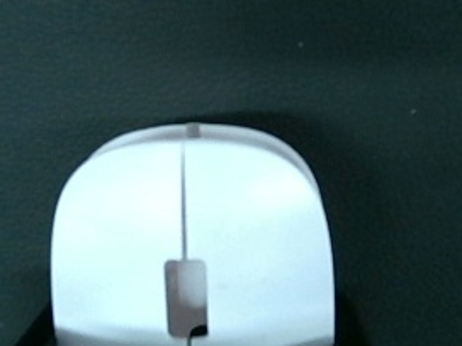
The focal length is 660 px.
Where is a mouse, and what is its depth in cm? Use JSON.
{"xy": [191, 272], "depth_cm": 12.7}
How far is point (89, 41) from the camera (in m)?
0.15
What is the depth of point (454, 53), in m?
0.15
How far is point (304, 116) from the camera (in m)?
0.15
